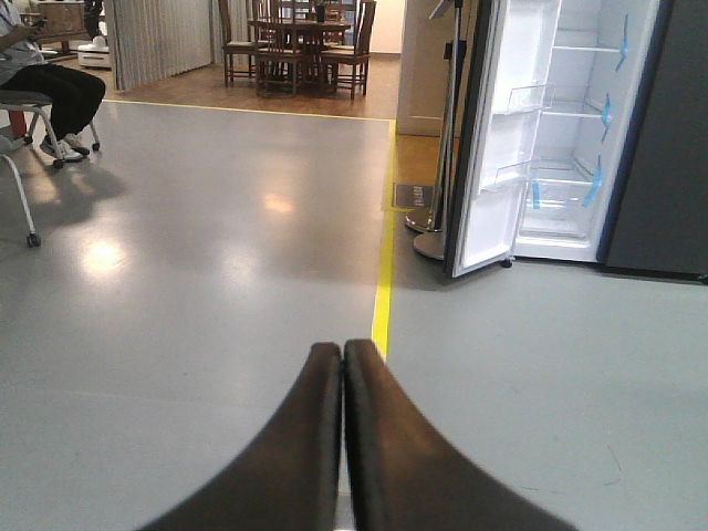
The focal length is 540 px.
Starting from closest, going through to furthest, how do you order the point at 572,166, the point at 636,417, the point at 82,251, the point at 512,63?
the point at 636,417 < the point at 512,63 < the point at 82,251 < the point at 572,166

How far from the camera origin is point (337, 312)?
74.24 inches

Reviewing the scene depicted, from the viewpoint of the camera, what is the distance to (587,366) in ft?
5.42

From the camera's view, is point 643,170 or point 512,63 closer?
point 512,63

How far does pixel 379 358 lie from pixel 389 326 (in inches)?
68.07

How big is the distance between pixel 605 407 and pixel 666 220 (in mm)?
997

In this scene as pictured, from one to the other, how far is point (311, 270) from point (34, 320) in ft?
3.18

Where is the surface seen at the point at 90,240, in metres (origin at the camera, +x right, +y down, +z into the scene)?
(-1.084, -0.002, 2.376)

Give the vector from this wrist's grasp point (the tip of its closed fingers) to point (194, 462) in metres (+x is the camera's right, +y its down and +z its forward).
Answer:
(-0.338, 0.480, 1.143)

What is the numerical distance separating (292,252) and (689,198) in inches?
61.41

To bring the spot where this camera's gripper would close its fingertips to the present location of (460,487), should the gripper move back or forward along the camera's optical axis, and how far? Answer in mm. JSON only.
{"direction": "back", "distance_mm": 55}

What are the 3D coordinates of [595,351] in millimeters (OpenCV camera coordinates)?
(799, 346, 1728)

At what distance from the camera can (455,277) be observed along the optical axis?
205.4cm

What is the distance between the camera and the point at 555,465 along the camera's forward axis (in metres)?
1.29

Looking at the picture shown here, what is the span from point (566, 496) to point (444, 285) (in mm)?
971

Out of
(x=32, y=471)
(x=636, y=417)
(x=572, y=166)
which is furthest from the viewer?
(x=572, y=166)

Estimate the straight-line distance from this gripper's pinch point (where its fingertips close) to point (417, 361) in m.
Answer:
1.58

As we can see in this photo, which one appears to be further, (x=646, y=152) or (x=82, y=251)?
(x=82, y=251)

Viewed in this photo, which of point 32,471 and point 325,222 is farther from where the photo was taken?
point 325,222

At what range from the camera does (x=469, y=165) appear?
6.170ft

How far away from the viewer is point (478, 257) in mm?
2108

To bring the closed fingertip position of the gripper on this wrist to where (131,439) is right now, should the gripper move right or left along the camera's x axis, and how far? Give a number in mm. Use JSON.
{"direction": "left", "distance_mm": 505}

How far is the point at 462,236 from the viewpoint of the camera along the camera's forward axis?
6.516ft

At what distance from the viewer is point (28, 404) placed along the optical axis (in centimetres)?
142.4

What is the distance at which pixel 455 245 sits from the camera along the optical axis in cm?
200.8

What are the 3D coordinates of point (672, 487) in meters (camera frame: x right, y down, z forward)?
(0.751, 0.560, 1.246)
